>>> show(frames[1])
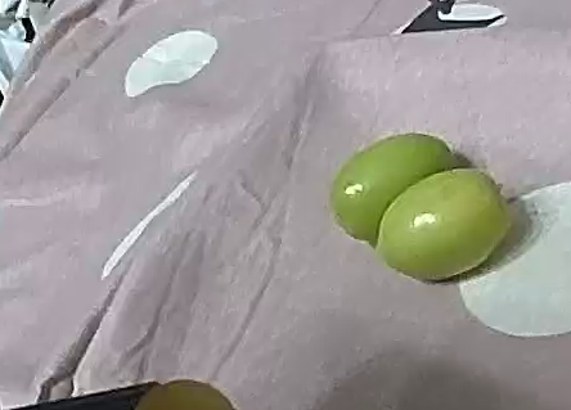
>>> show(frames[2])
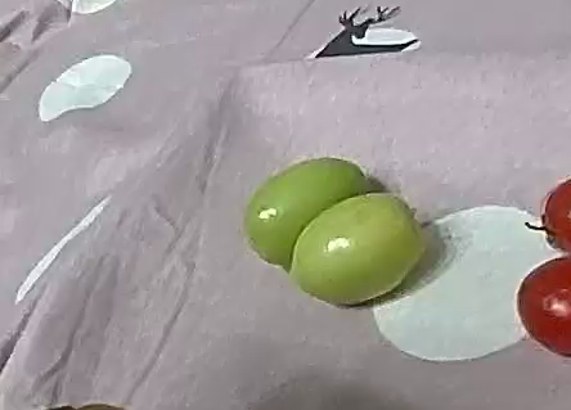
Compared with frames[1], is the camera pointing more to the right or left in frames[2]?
right

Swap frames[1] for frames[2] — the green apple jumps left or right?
left

